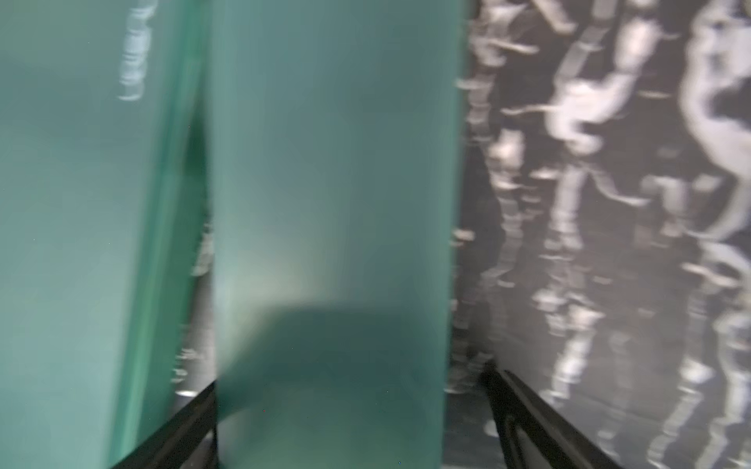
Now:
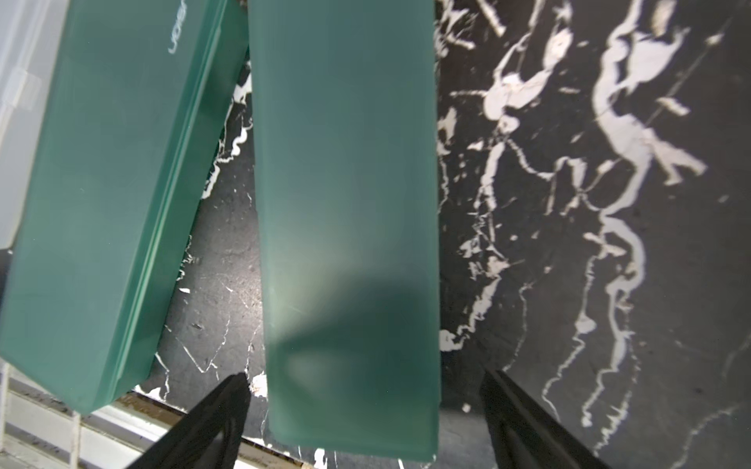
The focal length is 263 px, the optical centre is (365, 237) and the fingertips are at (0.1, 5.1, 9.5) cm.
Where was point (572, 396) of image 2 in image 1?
[682, 453]
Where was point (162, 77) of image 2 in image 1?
[122, 134]
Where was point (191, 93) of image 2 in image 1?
[167, 150]
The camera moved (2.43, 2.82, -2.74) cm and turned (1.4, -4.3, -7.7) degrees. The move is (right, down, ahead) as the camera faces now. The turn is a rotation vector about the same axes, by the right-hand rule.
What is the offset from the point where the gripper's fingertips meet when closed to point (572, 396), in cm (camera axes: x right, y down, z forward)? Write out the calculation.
Match in image 1: (682, 453)
Lens distortion: small
With the camera's turn undone = (682, 453) rotated by (-1.4, 4.3, 7.7) degrees = (706, 534)
Disparity in y = 534 - 396 = 138 px
Pixels from centre = 534 - 237 = 297 px
Depth = (focal length · move down - pixels from centre · move ahead) / disparity = (263 · 2.82 - 297 · (-2.74)) / 138 = (741.66 - (-813.78)) / 138 = 1555.44 / 138 = 11.3 cm
Right of the camera ≈ 8.9 cm
Down from the camera ≈ 6.4 cm
From the fingertips = (right, down, depth) - fingertips = (8.9, 6.4, 11.3) - (0.1, 5.1, 9.5) = (8.8, 1.3, 1.8) cm
Would closing now pinch that exact spot? no
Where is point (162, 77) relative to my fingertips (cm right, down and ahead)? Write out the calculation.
Match in image 1: (122, 134)
Lens distortion: small, but non-square pixels can throw off triangulation
Estimated depth ≈ 11.5 cm
Right of the camera ≈ -8.9 cm
Down from the camera ≈ -6.5 cm
From the fingertips = (right, down, depth) - fingertips = (-8.9, -6.5, 11.5) - (0.1, 5.1, 9.5) = (-9.0, -11.6, 2.0) cm
Would closing now pinch that exact spot? no
